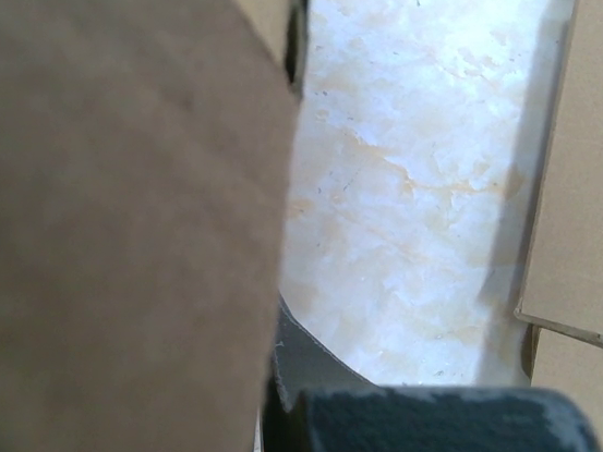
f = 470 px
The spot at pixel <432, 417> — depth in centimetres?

3.3cm

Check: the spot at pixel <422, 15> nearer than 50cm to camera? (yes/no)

yes

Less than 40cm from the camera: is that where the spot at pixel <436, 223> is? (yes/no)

yes

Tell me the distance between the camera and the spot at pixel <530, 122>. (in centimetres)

26.9cm

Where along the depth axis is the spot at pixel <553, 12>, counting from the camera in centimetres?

28.9cm

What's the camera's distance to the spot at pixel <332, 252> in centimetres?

25.3cm

